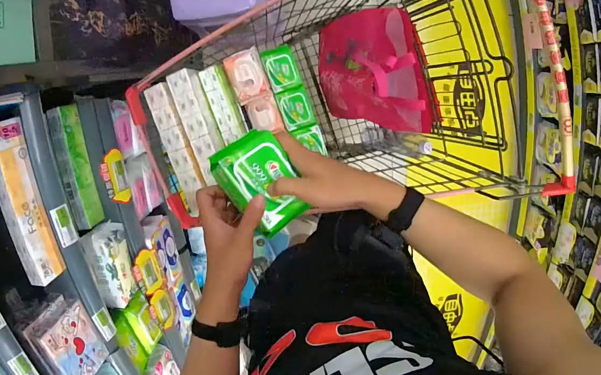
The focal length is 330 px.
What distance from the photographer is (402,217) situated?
14.41 inches

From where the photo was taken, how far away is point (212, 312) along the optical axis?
0.38 metres

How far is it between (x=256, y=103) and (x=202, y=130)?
200 mm

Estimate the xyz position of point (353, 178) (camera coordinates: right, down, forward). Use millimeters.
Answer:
(61, -10, 378)

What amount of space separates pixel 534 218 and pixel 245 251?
128.2 cm

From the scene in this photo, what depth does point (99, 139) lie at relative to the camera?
69.6 centimetres

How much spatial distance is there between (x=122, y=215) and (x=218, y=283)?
51.9cm

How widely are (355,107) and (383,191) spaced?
1.523 ft

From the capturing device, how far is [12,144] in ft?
1.32

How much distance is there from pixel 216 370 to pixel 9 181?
18.02 inches

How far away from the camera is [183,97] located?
2.172 feet

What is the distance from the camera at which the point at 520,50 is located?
1.05 meters

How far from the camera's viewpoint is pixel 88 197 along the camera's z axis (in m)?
0.69

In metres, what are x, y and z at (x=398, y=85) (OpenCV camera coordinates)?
(0.229, -0.235, 0.712)

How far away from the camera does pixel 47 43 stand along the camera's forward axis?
0.41 metres

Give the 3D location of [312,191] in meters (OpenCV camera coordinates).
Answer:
(0.013, 0.005, 0.371)

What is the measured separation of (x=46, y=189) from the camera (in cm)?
48.1
